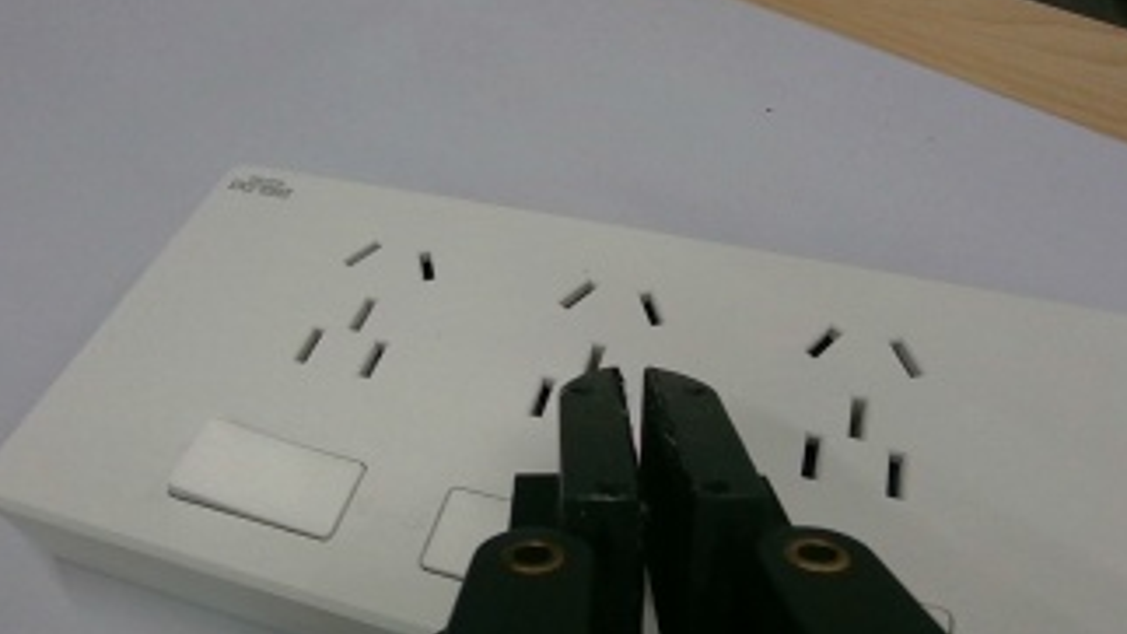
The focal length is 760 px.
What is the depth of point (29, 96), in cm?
23.5
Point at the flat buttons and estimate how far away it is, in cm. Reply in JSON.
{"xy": [267, 481], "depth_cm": 12.0}
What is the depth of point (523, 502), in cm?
8.6
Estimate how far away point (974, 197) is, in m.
0.186
